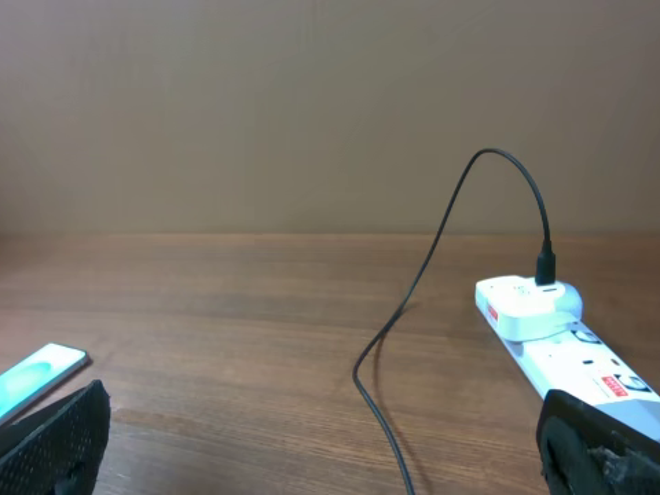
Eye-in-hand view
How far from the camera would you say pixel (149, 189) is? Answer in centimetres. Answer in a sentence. Seen from the camera, pixel (149, 189) lies at a depth of 74.0 centimetres.
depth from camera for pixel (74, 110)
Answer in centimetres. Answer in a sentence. The camera sees pixel (74, 110) at a depth of 71.2 centimetres.
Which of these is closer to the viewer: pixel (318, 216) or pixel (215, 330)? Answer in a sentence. Of pixel (318, 216) and pixel (215, 330), nearest the camera position is pixel (215, 330).
